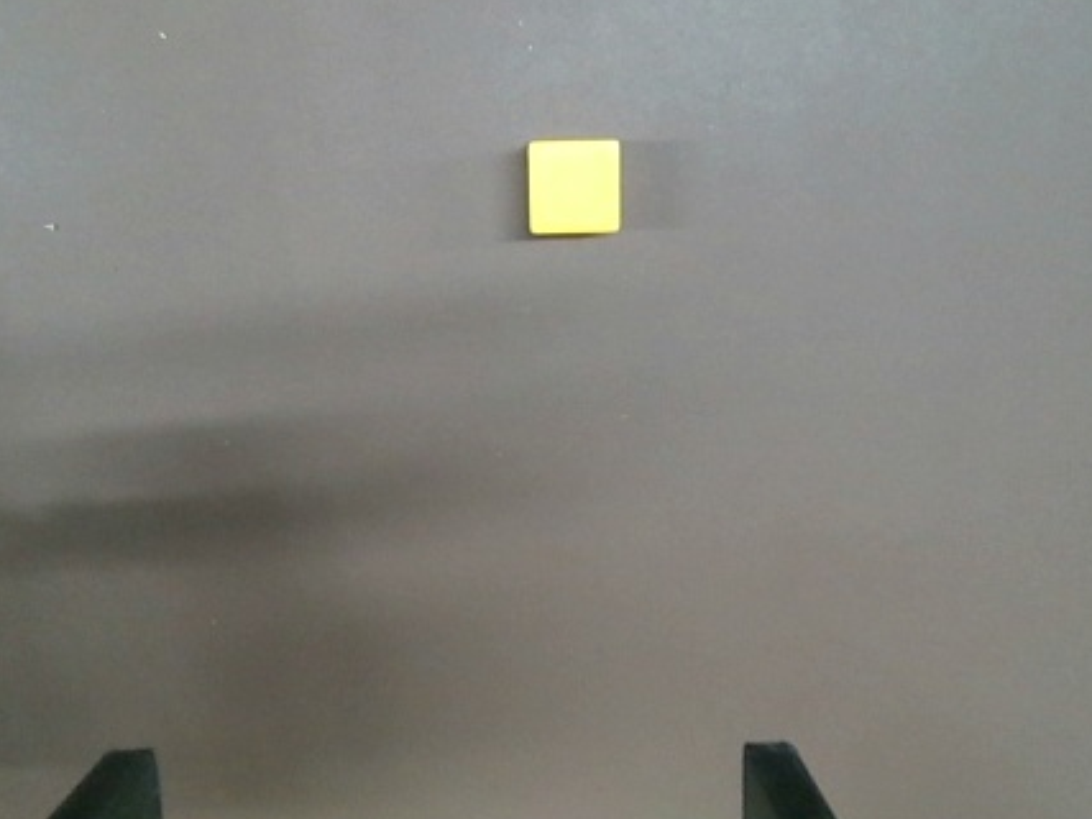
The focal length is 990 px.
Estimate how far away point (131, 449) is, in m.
0.636
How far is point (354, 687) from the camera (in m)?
0.675
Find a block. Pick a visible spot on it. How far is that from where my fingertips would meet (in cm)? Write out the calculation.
Where the fingertips would meet: at (452, 761), depth ≈ 16.4 cm
Block: at (571, 172), depth ≈ 54.1 cm
Ahead = object depth − fingertip depth = 54.1 − 16.4 = 37.7 cm
Right of the fingertips ≈ 4.0 cm
Down from the fingertips ≈ -18.4 cm
Distance = √(ahead² + right² + down²) = √(37.7² + 4.0² + (-18.4)²) = 42.1 cm
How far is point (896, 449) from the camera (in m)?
0.620
